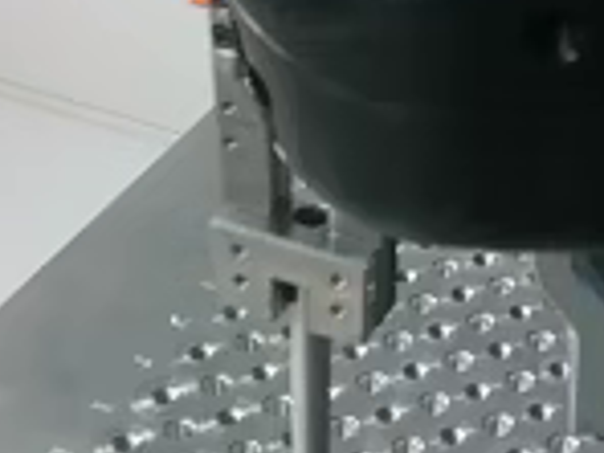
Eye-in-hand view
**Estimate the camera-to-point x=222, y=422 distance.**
36.0 cm.

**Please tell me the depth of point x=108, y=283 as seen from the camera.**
40.4 cm.

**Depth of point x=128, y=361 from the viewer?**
37.6 cm.

